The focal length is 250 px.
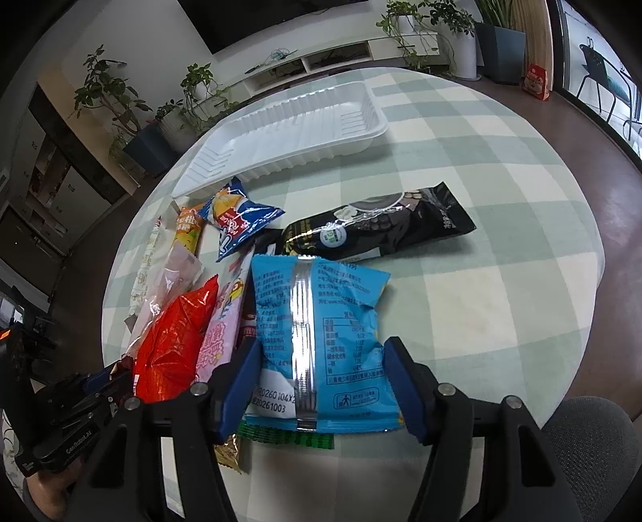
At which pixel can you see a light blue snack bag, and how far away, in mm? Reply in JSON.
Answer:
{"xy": [321, 321], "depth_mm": 113}

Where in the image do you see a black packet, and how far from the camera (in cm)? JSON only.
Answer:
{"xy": [381, 226], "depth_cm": 14.2}

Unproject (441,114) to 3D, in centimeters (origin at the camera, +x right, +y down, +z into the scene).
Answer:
(14.9, -20.5, 23.1)

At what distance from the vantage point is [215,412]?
0.065 meters

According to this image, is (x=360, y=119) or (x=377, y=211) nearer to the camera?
(x=377, y=211)

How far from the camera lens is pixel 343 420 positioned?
0.104m

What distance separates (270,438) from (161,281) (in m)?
0.149

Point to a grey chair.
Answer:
(593, 441)

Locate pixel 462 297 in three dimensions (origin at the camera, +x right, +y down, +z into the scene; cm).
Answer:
(8.3, 1.2, 12.9)

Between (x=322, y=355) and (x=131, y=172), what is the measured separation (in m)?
3.159

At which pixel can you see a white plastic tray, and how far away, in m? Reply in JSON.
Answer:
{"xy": [289, 133], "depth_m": 0.309}

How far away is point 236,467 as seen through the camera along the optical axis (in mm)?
106

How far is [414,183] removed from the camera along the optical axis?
0.184 metres

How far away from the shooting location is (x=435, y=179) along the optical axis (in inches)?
7.07

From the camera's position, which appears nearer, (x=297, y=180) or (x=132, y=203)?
(x=297, y=180)

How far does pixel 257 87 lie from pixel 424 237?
7.181 ft

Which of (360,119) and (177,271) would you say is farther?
(360,119)

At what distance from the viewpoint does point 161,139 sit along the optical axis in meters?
1.696

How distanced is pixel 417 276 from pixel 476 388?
0.076 meters

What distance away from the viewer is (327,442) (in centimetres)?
11.1

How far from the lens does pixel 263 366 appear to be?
0.112 meters
